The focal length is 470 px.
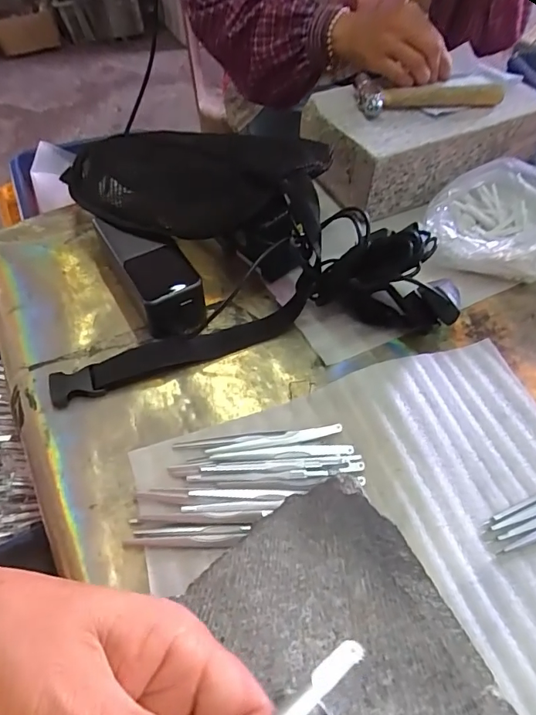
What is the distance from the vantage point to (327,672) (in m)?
0.157

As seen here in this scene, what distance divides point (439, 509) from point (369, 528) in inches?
3.33

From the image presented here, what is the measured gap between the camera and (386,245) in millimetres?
372

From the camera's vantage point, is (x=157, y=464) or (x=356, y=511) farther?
(x=157, y=464)

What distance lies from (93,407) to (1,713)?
0.256 metres

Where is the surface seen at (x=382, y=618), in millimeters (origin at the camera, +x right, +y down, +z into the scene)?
(58, 132, 236)

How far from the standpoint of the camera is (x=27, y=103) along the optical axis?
1.830 meters

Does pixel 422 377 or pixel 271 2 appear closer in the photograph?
pixel 422 377

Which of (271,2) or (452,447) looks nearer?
(452,447)

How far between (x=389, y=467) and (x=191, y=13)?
24.84 inches

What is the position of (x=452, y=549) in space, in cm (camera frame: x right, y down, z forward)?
(12.1, 12.6, 30.6)

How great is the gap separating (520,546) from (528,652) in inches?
2.41

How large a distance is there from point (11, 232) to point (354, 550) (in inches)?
17.96

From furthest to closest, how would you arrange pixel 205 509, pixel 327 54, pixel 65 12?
pixel 65 12 > pixel 327 54 > pixel 205 509

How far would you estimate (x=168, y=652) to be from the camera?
0.154 meters

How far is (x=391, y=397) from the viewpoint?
361mm

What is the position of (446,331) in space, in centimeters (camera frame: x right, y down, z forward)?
(16.2, -2.3, 42.4)

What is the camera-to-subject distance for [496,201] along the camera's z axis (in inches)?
19.08

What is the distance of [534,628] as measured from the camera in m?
0.282

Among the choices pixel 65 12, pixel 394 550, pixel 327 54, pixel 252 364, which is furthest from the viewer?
pixel 65 12

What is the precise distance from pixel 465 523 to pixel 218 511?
167 mm

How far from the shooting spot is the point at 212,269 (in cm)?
46.2

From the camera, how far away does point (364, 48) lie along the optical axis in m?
0.583
